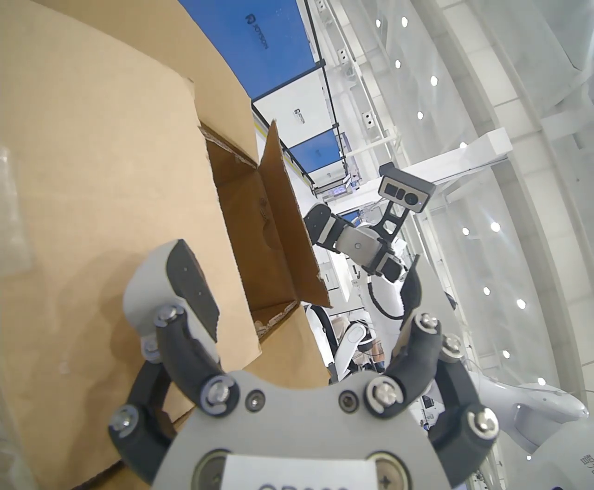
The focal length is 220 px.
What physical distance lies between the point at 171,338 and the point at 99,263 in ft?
0.199

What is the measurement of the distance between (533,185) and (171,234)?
616.1 cm

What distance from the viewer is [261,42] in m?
2.128

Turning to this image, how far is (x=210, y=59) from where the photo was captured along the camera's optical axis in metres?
0.267

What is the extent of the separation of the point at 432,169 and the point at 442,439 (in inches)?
227.36

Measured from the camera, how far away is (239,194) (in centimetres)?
35.1

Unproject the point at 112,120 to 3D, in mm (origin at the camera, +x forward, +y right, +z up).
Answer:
(120, -110, 71)

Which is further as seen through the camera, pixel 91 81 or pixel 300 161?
pixel 300 161

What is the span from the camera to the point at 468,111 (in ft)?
14.924

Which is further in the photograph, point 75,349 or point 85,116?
point 85,116

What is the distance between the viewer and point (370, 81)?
584.1cm

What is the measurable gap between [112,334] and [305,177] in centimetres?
536.5

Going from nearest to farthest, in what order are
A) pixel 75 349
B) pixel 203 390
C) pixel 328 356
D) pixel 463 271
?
pixel 203 390
pixel 75 349
pixel 328 356
pixel 463 271

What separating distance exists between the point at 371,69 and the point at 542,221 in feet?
17.817

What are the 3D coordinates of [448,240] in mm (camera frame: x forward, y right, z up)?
(5967, 3959, 126)

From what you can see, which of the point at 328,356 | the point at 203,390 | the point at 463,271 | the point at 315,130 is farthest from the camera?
the point at 463,271

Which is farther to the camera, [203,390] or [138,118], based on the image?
[138,118]

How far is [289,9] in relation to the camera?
1.891 meters

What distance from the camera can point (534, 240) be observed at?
424.3 centimetres

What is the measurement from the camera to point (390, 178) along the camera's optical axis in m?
0.295

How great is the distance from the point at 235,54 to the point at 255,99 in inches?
25.03

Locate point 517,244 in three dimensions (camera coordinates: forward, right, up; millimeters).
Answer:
(4350, 4426, 8)

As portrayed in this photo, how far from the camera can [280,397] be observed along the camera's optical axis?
6.0 cm
